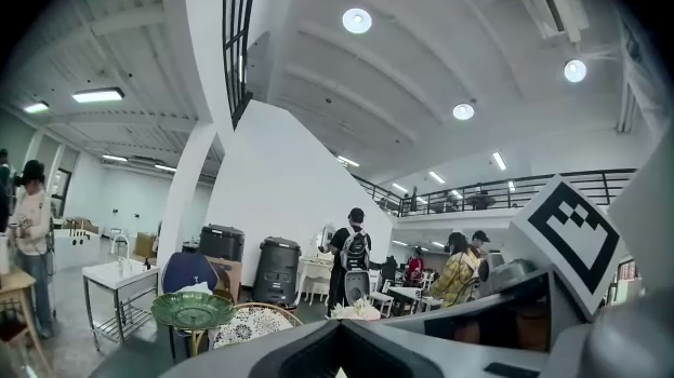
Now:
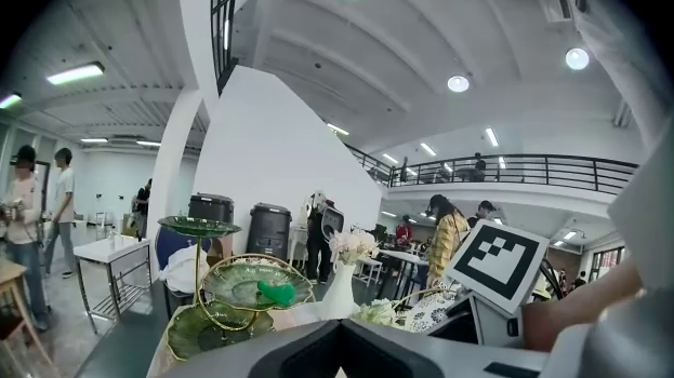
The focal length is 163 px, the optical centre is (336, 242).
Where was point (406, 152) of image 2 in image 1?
[415, 182]
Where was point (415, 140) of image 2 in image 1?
[424, 170]
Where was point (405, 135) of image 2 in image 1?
[413, 165]
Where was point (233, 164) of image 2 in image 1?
[245, 197]
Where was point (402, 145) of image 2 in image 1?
[411, 174]
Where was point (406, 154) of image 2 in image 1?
[415, 184]
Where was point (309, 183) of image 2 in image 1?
[318, 217]
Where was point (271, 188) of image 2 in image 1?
[282, 220]
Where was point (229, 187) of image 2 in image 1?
[242, 218]
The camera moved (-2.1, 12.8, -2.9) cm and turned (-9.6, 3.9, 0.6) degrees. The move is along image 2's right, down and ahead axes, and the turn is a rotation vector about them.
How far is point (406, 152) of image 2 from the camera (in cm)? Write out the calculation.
Same point in image 1: (415, 182)
Lens distortion: too large to triangulate
Depth by eye ≈ 580.3 cm
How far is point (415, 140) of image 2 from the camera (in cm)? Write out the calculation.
Same point in image 1: (424, 170)
Lens distortion: too large to triangulate
Depth by eye ≈ 506.2 cm
